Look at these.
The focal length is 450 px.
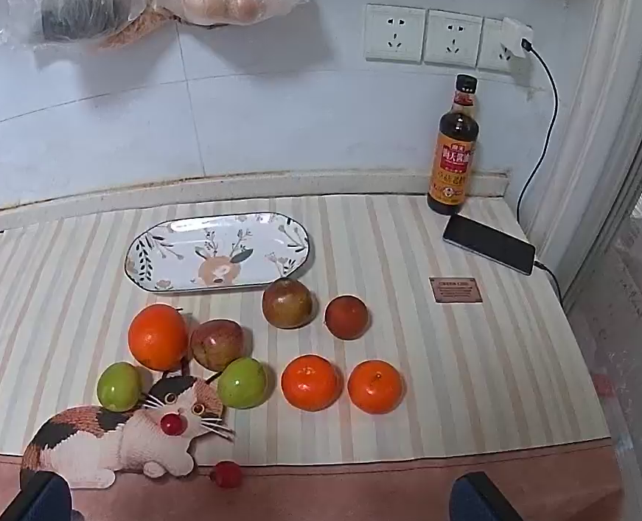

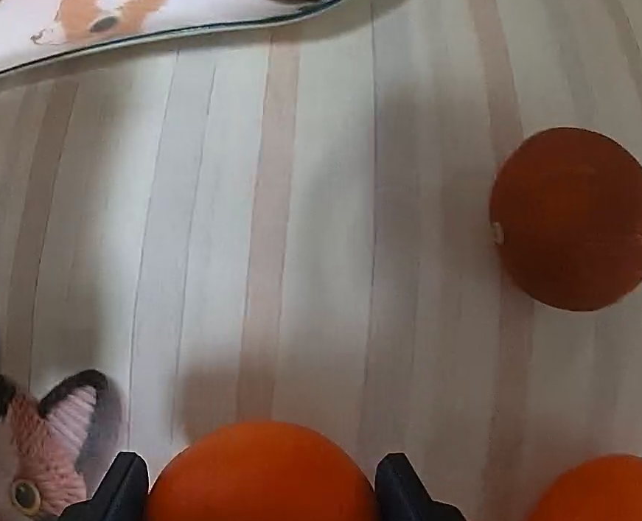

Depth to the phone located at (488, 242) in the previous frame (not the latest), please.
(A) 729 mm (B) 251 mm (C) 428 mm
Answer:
(A) 729 mm
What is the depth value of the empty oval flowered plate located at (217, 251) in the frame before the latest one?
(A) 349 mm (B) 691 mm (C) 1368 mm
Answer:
(B) 691 mm
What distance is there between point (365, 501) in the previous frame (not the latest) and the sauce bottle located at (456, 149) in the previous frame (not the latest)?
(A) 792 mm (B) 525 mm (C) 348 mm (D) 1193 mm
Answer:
(B) 525 mm
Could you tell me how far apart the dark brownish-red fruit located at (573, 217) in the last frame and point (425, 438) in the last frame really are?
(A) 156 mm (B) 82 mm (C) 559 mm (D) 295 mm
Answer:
(B) 82 mm
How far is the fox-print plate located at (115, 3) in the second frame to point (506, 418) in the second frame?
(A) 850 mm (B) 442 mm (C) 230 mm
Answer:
(C) 230 mm
